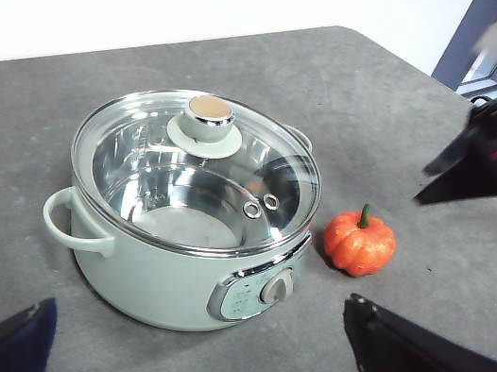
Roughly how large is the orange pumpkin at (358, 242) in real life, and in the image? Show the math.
True size ≈ 7.8 cm
Endpoints: (336, 217), (381, 267)
Size in pixels = √((381 - 336)² + (267 - 217)²) = 67 px
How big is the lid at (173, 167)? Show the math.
True size ≈ 23.5 cm
Endpoints: (74, 141), (316, 206)
Size in pixels = √((316 - 74)² + (206 - 141)²) = 251 px
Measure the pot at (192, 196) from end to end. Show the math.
True size ≈ 21.7 cm
Endpoints: (73, 172), (304, 250)
Size in pixels = √((304 - 73)² + (250 - 172)²) = 244 px
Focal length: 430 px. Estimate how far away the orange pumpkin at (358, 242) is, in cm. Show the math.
Distance from the camera = focal length × true size / size in pixels = 430 × 7.8 / 67 = 50.1 cm
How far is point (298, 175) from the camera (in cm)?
45.0
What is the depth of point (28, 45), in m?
0.76
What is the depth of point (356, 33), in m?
1.12
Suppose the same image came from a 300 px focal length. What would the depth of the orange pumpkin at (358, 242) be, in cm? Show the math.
Distance from the camera = focal length × true size / size in pixels = 300 × 7.8 / 67 = 34.9 cm
